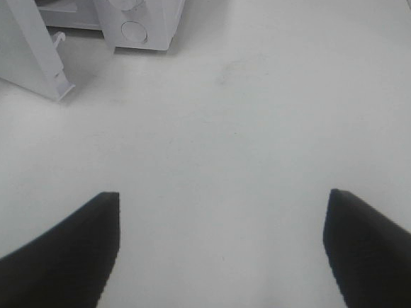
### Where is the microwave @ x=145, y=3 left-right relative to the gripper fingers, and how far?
9 cm to the left.

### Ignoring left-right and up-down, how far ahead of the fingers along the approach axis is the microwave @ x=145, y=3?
About 39 cm.

